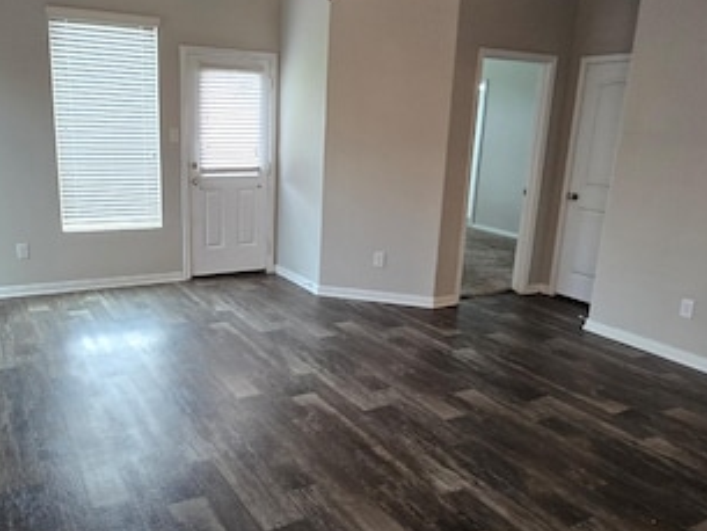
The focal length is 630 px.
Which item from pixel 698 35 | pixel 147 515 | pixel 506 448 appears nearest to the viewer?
pixel 147 515

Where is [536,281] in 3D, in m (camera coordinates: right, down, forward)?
(1.60, 0.15, 5.80)

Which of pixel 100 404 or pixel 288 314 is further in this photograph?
pixel 288 314

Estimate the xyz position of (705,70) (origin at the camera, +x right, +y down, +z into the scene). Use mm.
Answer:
(2069, -1157, 3985)

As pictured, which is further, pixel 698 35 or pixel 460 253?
pixel 460 253

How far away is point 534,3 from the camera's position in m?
5.04

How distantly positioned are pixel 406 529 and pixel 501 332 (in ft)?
8.29

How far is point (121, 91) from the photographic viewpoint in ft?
16.1

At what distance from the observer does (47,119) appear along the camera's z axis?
4614mm

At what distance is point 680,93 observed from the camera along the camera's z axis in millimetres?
4116

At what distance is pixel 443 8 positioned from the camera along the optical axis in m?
4.70

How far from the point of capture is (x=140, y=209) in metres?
5.22

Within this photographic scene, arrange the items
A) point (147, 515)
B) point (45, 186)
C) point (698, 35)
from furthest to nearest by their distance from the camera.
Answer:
1. point (45, 186)
2. point (698, 35)
3. point (147, 515)

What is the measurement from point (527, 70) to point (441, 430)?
590cm

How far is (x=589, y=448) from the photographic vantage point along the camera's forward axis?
306 cm

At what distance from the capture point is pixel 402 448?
2918 millimetres

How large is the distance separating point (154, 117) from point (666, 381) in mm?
4164

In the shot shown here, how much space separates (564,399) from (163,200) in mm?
3518

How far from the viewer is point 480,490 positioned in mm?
2639

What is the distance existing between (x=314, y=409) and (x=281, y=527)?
98 centimetres

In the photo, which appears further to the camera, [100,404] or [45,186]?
[45,186]

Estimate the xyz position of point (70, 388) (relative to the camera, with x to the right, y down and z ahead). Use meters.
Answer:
(-1.55, 0.67, 3.27)

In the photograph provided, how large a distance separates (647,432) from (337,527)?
70.9 inches
